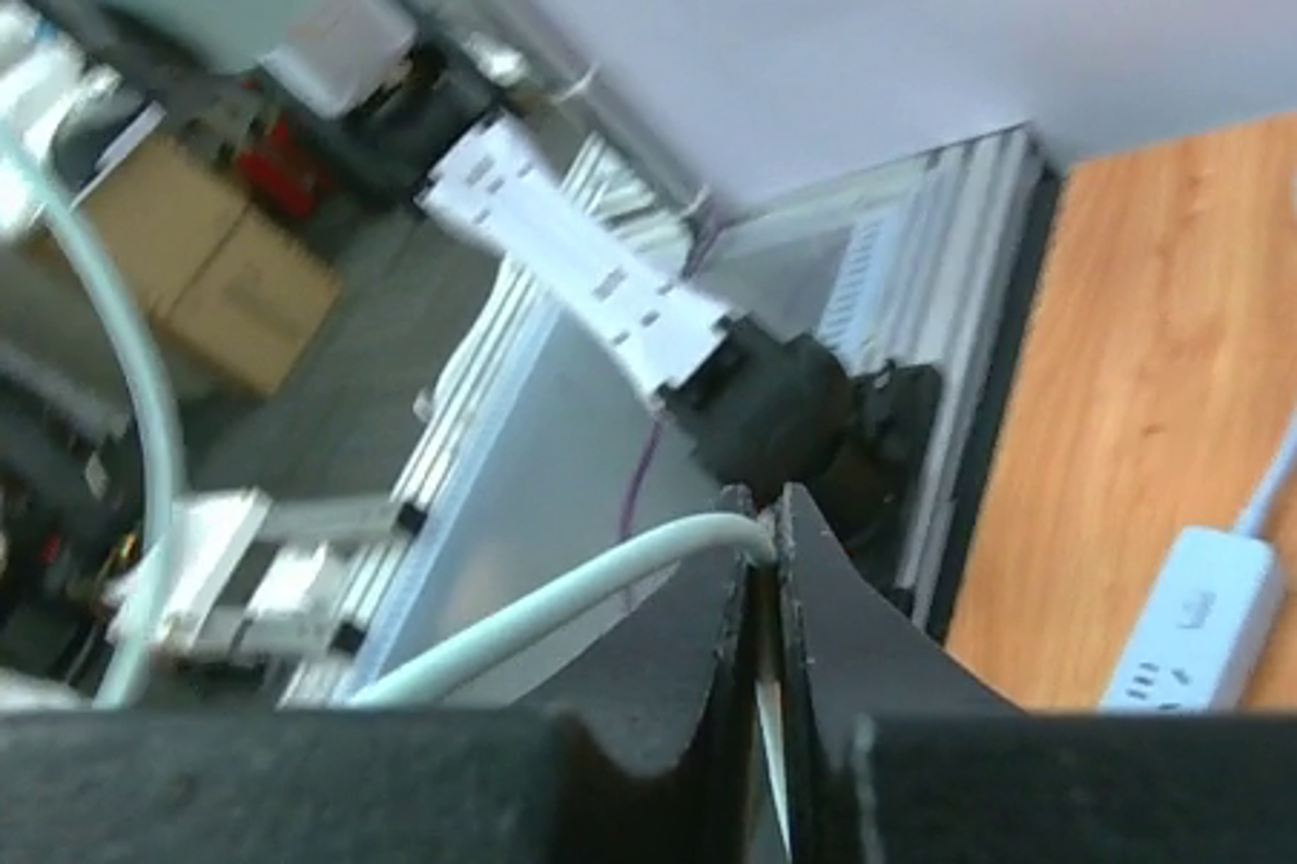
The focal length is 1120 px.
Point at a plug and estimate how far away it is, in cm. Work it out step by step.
Location: (1215, 595)
Edge pixels: (1145, 609), (1254, 659)
Apparent span = sqrt((1254 - 1145)**2 + (659 - 609)**2) = 120 px
Actual span ~ 4.6 cm
Distance = focal length * actual span / apparent span = 1120 * 4.6 / 120 = 42.9 cm
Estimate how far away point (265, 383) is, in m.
4.065
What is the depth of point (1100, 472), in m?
0.567
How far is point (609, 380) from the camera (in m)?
0.920
